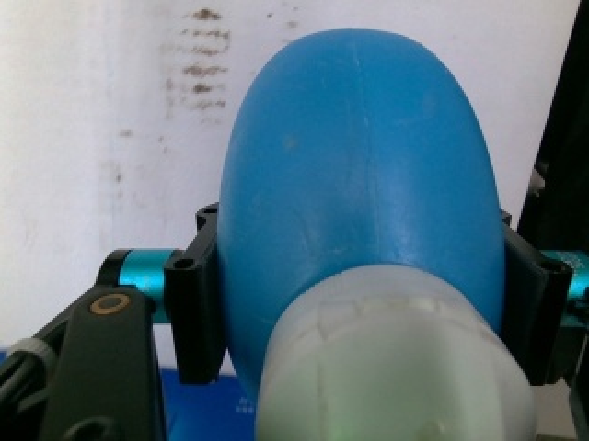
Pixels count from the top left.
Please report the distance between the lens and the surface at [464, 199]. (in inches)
around 3.2 inches
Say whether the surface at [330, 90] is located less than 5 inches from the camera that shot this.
yes
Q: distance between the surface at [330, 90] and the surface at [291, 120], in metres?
around 0.010 metres
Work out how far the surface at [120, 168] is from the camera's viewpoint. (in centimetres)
around 28.6 centimetres
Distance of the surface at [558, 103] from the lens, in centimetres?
around 33.6 centimetres
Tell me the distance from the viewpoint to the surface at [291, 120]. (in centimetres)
around 8.4 centimetres
